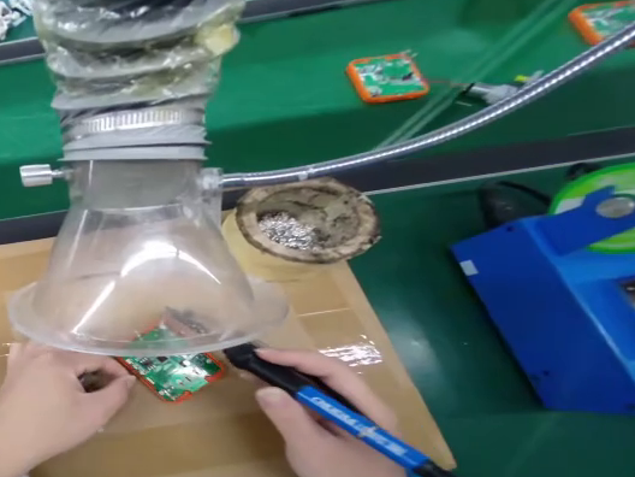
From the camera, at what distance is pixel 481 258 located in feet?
1.517

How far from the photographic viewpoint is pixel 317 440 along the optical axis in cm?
26.3

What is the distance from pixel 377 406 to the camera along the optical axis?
0.279 m

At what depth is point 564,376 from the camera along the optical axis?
42.6cm

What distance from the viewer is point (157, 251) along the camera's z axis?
0.217m

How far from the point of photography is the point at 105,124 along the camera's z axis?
19.0cm

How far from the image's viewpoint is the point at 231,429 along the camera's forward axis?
306mm

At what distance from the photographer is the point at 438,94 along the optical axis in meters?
0.607

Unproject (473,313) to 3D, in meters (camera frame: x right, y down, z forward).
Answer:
(0.120, 0.089, 0.466)

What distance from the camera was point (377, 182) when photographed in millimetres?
585

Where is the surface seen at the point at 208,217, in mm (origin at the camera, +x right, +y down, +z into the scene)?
(-53, -20, 242)
